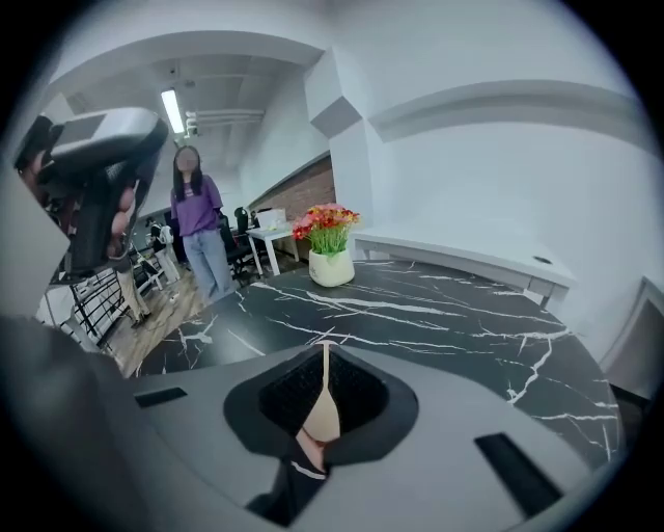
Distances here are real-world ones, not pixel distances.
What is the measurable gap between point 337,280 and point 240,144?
501.6cm

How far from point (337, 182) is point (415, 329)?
1.289 metres

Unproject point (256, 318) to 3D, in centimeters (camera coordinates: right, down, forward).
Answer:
(-14.6, 10.0, 28.7)

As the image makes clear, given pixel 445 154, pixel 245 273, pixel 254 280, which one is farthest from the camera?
pixel 245 273

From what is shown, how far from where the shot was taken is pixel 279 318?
282mm

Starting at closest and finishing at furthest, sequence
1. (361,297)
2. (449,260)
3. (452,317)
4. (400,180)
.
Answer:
(452,317)
(361,297)
(449,260)
(400,180)

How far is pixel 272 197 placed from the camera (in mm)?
3077

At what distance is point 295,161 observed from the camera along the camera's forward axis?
1.728 metres

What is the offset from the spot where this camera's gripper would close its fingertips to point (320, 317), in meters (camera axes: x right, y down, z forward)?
(-0.011, 0.036, 0.168)

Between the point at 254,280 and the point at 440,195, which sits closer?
the point at 440,195

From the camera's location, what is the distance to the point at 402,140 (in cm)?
83.3

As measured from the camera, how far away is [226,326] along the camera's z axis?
0.267 metres

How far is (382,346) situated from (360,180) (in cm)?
112.0

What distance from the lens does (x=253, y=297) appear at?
36.5 centimetres

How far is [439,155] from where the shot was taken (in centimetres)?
70.2

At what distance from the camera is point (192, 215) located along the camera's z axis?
0.900 metres

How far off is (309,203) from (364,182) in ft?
3.905

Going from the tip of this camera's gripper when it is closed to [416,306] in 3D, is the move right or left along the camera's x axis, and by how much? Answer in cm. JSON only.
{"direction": "right", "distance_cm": 16.5}

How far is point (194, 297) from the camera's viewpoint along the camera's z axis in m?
1.876

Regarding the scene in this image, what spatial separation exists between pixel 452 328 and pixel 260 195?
4.007 meters

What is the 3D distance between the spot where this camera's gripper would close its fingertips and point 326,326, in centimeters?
14.9

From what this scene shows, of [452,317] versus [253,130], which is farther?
[253,130]

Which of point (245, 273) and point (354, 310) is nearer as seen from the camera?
point (354, 310)

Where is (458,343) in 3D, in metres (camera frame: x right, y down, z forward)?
(0.177, 0.104, 0.170)

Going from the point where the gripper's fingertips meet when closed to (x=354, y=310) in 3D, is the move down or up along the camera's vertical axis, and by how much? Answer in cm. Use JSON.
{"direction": "down", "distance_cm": 2.4}

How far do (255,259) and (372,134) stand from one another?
2327 millimetres

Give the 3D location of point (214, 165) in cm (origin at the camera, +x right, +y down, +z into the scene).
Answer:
(-391.8, -346.1, 402.9)
